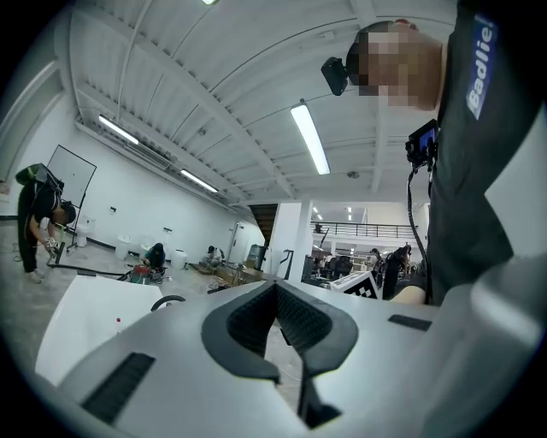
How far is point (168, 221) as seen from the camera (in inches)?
139.37

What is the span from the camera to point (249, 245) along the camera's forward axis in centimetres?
515.8

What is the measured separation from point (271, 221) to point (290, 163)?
2472 mm

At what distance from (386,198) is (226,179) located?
13.567 ft

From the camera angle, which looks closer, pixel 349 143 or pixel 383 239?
pixel 349 143

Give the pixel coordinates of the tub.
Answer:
[77,316]

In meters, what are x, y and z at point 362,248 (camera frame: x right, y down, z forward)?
(4.900, 1.670, 6.226)

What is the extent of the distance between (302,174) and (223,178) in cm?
228.0

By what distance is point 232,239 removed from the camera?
504.3 centimetres

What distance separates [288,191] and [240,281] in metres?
2.830

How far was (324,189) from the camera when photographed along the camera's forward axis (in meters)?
3.058

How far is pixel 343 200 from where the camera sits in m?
2.736

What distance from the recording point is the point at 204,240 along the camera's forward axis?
4.656m

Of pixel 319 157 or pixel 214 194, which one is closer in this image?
pixel 319 157

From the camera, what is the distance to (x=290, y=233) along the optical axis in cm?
391.2

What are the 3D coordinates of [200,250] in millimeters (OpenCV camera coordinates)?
(-2841, 1228, 4500)

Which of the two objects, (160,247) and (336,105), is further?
(160,247)

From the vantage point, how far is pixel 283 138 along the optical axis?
190.1 centimetres
